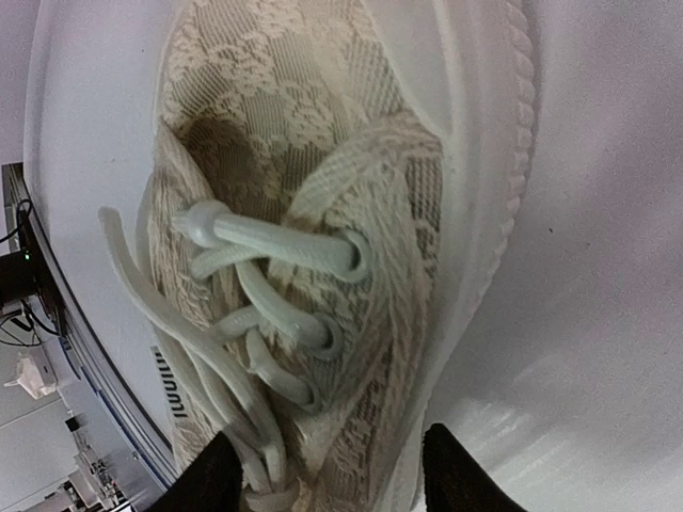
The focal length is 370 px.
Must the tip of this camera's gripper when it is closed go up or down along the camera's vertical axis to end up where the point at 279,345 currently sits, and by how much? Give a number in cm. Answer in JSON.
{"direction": "up", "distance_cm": 3.2}

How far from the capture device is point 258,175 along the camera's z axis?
0.085 m

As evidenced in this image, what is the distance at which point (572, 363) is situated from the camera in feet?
0.277

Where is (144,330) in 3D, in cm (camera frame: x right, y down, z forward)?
(-13.3, 5.2, 23.3)

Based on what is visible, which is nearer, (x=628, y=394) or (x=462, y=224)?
(x=462, y=224)

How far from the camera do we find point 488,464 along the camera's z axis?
10.7 cm

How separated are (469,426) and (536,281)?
5.5 centimetres

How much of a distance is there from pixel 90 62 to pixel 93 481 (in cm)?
100.7

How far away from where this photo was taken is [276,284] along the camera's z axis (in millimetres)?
73

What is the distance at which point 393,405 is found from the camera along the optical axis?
64mm

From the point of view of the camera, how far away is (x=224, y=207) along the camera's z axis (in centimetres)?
7.4

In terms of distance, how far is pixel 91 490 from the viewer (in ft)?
2.327

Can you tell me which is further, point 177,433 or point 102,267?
point 102,267

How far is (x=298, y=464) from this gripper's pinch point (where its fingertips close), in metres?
0.019

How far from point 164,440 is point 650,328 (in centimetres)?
35.0

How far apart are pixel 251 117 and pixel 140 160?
0.135m

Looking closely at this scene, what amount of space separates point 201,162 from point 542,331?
0.101m

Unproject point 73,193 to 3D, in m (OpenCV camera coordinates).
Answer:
(-0.232, -0.056, 0.268)

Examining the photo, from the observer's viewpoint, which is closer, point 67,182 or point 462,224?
point 462,224

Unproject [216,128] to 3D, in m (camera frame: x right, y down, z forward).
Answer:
(-0.029, -0.032, 0.084)

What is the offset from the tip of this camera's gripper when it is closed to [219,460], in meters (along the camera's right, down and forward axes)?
(-0.027, -0.007, -0.024)

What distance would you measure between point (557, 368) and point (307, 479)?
7.3cm

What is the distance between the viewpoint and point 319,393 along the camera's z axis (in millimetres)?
71

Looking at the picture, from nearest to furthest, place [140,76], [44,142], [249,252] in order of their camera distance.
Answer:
[249,252], [140,76], [44,142]

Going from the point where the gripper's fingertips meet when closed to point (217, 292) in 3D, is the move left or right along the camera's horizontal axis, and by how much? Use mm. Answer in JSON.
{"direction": "left", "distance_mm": 30}

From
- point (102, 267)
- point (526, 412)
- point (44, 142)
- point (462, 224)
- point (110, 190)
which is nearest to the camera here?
point (462, 224)

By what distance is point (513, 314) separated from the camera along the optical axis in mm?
92
